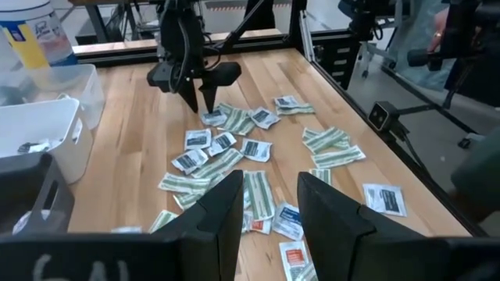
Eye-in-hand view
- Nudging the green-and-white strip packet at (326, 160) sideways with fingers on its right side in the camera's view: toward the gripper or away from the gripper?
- toward the gripper
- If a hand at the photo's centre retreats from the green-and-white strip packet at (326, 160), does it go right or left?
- left
